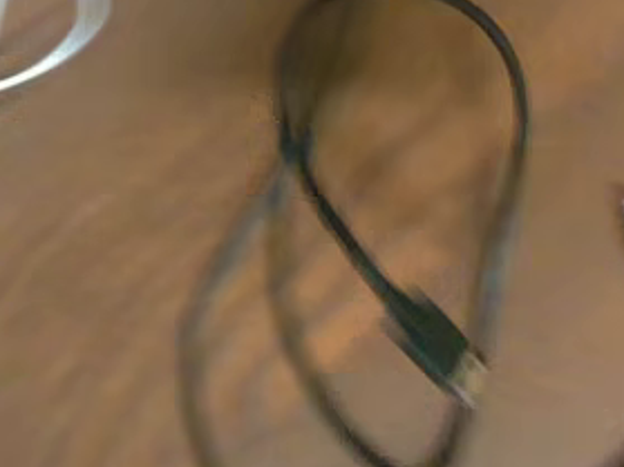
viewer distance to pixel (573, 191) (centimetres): 29
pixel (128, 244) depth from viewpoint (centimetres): 32
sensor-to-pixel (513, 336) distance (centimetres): 29
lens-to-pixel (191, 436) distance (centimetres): 30
